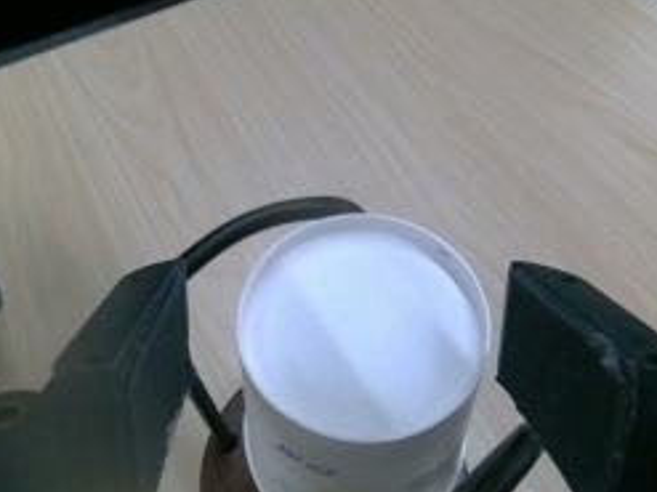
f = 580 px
Q: closer one? the spot at 490,62 / the spot at 347,269
A: the spot at 347,269
Q: i need the depth for the spot at 645,136
A: ~34.0 cm
Q: So how far away from us is the spot at 477,312 in this picture?
A: ~13.3 cm
Q: What distance separates the spot at 607,230 from the camera?
A: ~30.5 cm
Q: Estimate how far from the lens the spot at 94,480 is.
A: ~6.9 cm
Q: Give me the range from the camera to the spot at 557,22.
A: ~39.9 cm
Q: Estimate how far the spot at 645,136 lies from the spot at 347,269 in the physical scene.
A: ~27.5 cm
